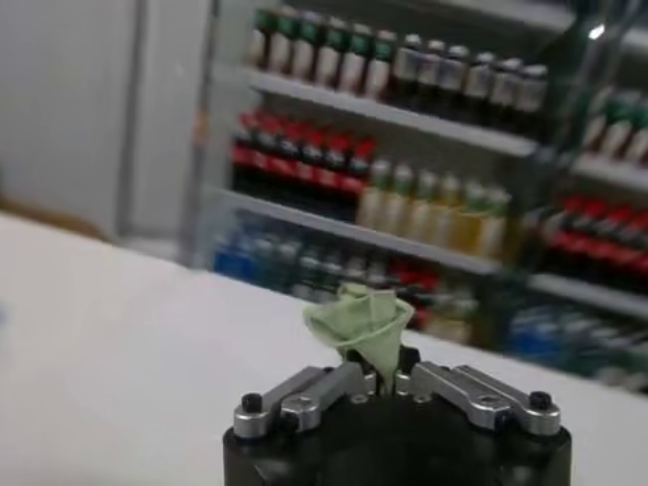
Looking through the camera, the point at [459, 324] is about 134.5cm away.
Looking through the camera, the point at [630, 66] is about 130.7cm away.
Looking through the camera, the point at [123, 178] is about 208.4cm away.
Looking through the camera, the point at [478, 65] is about 120.1cm away.
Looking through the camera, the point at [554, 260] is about 126.4cm away.
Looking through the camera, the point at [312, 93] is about 125.3cm away.
